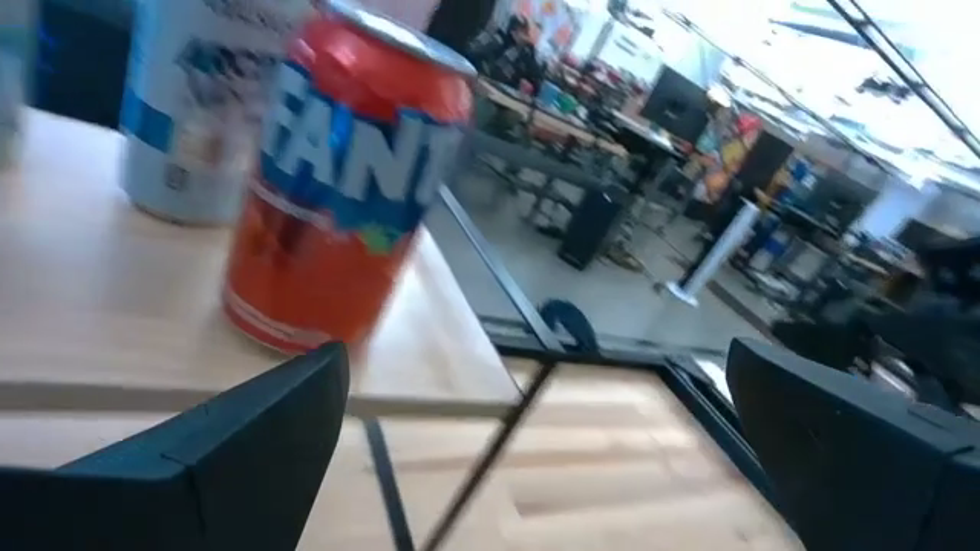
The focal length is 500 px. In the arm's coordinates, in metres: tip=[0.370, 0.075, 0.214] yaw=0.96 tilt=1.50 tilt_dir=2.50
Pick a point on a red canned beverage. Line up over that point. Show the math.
Red canned beverage: at (372, 98)
Going straight down, the gripper lands: below the image
Offset right in the image: about -0.066 m
Offset up in the image: about 0.064 m
Image right, in the arm's axes = (cos(yaw), sin(yaw)) = (cos(0.96), sin(0.96)) = (0.574, 0.819)
Image up, in the arm's axes = (-sin(yaw), cos(yaw)) = (-0.819, 0.574)
Move = offset right * image right + offset up * image up = -0.066 * (0.574, 0.819) + 0.064 * (-0.819, 0.574) = (-0.090, -0.017) m
Goal = tip + move = (0.370, 0.075) + (-0.090, -0.017) = (0.280, 0.058) m
Length of the move = sqrt((-0.090)^2 + (-0.017)^2) = 0.092 m
Lined up already (within 0.02 m)? 0.092 >= 0.02, so no
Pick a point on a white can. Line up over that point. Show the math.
White can: at (209, 43)
Going straight down, the gripper lands: below the image
Offset right in the image: about -0.140 m
Offset up in the image: about 0.122 m
Image right, in the arm's axes = (cos(yaw), sin(yaw)) = (cos(0.96), sin(0.96)) = (0.574, 0.819)
Image up, in the arm's axes = (-sin(yaw), cos(yaw)) = (-0.819, 0.574)
Move = offset right * image right + offset up * image up = -0.140 * (0.574, 0.819) + 0.122 * (-0.819, 0.574) = (-0.180, -0.045) m
Goal = tip + move = (0.370, 0.075) + (-0.180, -0.045) = (0.190, 0.030) m
Length of the move = sqrt((-0.180)^2 + (-0.045)^2) = 0.186 m
Lined up already (within 0.02 m)? 0.186 >= 0.02, so no
